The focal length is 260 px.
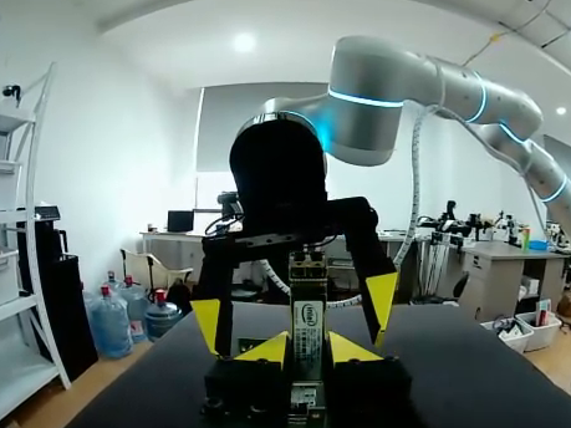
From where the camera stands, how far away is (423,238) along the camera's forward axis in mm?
2321

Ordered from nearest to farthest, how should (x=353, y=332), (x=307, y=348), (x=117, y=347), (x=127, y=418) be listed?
(x=307, y=348) → (x=127, y=418) → (x=353, y=332) → (x=117, y=347)

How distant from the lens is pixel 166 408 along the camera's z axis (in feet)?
0.79

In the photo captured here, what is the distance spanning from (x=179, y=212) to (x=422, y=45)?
2.90 meters

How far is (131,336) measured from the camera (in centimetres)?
146.6

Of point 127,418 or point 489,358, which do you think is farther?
point 489,358

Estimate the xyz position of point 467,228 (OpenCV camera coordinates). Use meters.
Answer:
(1.452, 0.088, 1.737)

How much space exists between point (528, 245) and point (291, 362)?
2.42 meters

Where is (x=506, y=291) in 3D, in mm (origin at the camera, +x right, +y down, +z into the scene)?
(1642, 547, 1365)

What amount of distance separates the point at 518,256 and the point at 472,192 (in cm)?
142.0

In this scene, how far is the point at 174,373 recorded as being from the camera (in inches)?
12.71

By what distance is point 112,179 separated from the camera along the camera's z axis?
2.01m

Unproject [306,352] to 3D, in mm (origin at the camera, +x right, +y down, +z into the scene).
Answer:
(8, 59, 100)

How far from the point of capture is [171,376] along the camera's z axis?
1.031 feet

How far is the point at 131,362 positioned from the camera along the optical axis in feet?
4.24

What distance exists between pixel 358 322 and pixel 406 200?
259.4 cm

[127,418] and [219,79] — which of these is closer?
[127,418]

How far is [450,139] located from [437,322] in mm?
2935

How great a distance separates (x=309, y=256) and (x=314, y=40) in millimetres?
2514

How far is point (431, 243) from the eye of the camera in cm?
221.2

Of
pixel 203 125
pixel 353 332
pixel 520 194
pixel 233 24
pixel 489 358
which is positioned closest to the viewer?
pixel 489 358

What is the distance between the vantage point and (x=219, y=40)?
198.5cm

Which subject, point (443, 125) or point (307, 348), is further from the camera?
point (443, 125)
